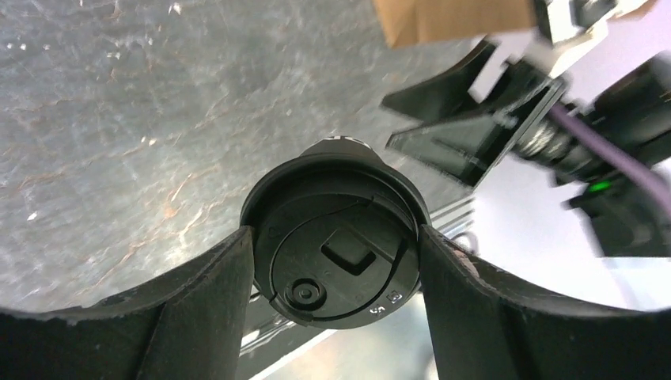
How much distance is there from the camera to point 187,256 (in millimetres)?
376

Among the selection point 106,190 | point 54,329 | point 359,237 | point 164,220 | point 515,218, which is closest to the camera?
point 54,329

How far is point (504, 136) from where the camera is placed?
26.1 cm

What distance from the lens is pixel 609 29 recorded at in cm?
57.3

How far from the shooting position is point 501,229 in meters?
0.80

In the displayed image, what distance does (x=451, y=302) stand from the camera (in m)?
0.11

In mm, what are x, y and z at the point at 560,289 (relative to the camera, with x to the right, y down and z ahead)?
(472, 212, 729)

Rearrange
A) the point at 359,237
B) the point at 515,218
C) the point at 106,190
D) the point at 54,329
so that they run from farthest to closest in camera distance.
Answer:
1. the point at 515,218
2. the point at 106,190
3. the point at 359,237
4. the point at 54,329

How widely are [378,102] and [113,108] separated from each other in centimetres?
35.9

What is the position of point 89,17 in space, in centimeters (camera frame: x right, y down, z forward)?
(-20.9, -14.4, 28.1)

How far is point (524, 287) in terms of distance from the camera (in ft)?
0.27

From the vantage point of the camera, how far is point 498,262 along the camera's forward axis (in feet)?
2.70

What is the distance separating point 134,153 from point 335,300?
26.8 cm

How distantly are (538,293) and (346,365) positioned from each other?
59.8 centimetres

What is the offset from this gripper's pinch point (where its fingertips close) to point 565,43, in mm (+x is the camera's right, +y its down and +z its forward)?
(174, -131, 111)

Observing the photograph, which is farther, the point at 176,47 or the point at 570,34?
the point at 176,47

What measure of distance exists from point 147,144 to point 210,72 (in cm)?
9.7

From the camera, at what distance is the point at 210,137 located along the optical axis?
1.210ft

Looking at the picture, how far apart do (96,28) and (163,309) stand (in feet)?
1.04

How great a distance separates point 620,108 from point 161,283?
1.095 ft

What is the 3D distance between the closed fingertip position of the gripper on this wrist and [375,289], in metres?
0.03

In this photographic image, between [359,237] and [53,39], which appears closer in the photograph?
[359,237]

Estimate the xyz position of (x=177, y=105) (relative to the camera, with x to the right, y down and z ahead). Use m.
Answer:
(-0.163, -0.085, 0.340)

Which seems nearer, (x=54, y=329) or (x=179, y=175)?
(x=54, y=329)

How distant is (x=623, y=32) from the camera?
561 mm

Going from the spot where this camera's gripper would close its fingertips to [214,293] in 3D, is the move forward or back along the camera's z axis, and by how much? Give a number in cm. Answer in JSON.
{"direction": "back", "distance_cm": 5.0}

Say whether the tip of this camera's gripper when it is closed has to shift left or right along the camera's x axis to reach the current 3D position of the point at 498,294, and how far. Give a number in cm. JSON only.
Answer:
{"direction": "right", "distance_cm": 3.8}
